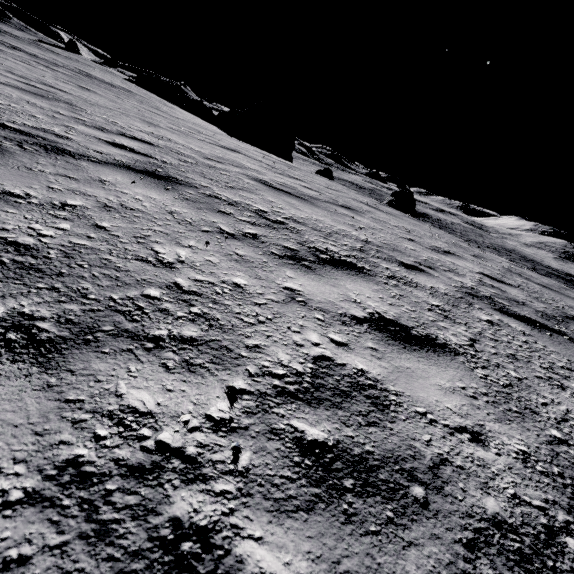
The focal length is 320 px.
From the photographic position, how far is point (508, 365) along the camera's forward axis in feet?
7.23

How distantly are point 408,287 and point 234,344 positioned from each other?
7.11 feet

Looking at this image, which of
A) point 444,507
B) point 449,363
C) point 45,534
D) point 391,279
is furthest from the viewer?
point 391,279

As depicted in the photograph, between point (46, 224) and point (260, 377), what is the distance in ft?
4.73

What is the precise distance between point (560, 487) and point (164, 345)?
1.66m

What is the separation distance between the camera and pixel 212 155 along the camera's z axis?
21.2 feet

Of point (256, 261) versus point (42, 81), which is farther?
point (42, 81)

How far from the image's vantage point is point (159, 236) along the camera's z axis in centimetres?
208

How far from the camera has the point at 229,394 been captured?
112 cm

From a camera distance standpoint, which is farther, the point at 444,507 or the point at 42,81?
the point at 42,81

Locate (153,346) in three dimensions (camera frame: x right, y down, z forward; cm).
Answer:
(-50, 22, 119)

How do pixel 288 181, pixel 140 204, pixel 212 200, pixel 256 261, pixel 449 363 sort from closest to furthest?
1. pixel 449 363
2. pixel 256 261
3. pixel 140 204
4. pixel 212 200
5. pixel 288 181

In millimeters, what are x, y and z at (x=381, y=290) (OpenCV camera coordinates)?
(787, 27, 2673)

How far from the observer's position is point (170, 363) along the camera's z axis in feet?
3.76

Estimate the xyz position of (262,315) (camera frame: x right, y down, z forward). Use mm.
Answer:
(-128, 146, 1658)

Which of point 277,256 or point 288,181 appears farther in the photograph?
point 288,181

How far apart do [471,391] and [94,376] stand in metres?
1.76

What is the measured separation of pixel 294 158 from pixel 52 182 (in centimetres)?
8281

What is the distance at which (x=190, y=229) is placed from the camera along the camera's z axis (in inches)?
93.9

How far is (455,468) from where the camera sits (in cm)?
118

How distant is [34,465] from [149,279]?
972mm

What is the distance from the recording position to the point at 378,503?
95 cm

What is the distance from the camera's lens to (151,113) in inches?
400
